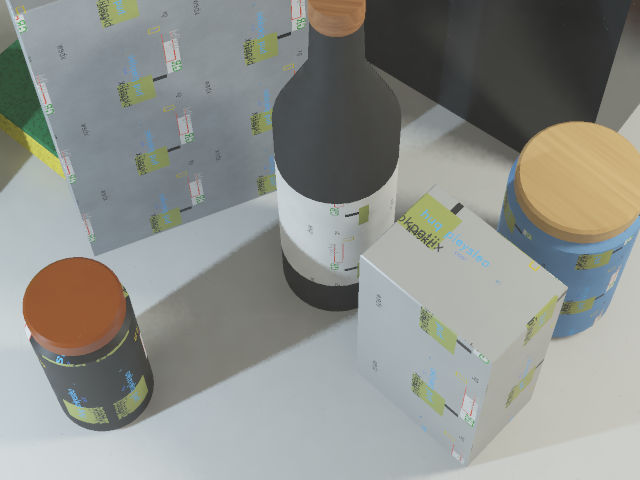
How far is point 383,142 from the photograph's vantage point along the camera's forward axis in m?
0.792

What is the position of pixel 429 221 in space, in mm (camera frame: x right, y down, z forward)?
(63, -11, 794)

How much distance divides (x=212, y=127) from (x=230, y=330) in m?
0.145

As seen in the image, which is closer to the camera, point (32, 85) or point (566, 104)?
point (566, 104)

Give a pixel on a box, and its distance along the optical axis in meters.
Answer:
(453, 322), 0.764 meters

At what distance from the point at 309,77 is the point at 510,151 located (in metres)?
0.293

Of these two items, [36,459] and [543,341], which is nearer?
[543,341]

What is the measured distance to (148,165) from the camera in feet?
2.973

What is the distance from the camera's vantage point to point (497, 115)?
0.996m

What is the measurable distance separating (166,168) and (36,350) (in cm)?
16.5

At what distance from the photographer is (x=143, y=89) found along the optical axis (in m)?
0.834

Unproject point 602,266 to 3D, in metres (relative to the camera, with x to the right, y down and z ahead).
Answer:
(0.174, 0.016, 0.852)

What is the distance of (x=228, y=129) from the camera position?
2.979ft

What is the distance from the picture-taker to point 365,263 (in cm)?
78.7

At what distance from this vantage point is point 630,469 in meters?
0.900

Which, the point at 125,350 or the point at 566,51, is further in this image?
the point at 566,51

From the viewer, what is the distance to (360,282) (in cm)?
81.3

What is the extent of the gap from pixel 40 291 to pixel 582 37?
367 millimetres
